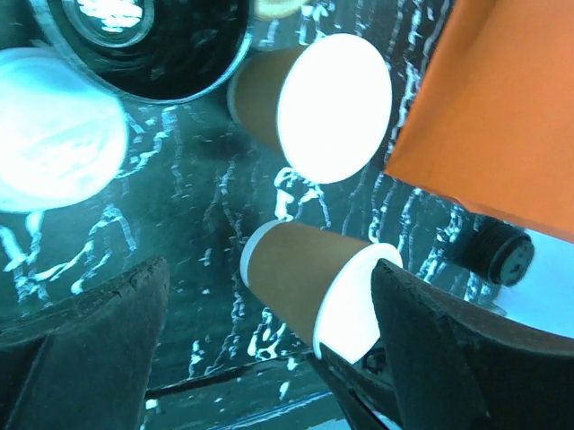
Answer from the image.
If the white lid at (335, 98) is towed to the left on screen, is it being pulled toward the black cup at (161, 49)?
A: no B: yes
B
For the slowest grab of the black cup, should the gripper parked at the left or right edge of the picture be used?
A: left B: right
B
